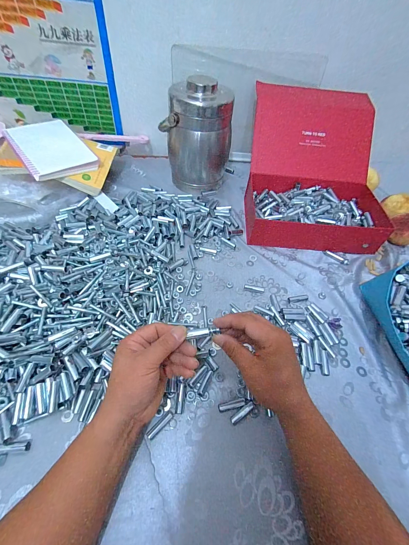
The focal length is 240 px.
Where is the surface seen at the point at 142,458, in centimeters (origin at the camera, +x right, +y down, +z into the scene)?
(-8.0, 23.9, 30.9)

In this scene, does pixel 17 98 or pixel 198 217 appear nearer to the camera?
pixel 198 217

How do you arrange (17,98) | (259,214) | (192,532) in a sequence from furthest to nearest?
(17,98), (259,214), (192,532)

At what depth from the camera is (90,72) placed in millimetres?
607

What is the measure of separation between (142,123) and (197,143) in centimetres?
24.7

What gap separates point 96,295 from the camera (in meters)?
0.418

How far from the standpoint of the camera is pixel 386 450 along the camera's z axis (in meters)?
0.333

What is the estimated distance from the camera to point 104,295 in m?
0.420

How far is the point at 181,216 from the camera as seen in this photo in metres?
0.569

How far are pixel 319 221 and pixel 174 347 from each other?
437mm

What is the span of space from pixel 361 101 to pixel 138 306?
731mm

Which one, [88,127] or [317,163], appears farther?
[88,127]

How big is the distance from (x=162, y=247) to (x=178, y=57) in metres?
0.496

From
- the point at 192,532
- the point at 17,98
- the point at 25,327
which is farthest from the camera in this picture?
the point at 17,98

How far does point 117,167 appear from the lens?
0.705 m

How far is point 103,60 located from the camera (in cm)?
59.4

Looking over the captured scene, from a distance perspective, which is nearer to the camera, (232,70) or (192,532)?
(192,532)

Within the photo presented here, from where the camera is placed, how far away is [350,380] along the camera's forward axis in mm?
389

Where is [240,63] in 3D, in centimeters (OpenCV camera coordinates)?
(9.5, -55.6, 64.0)

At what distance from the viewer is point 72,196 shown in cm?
59.3

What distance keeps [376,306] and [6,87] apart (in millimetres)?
1009

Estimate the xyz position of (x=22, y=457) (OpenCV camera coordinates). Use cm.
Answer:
(-22.9, 23.3, 30.3)

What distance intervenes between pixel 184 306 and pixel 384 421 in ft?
1.152
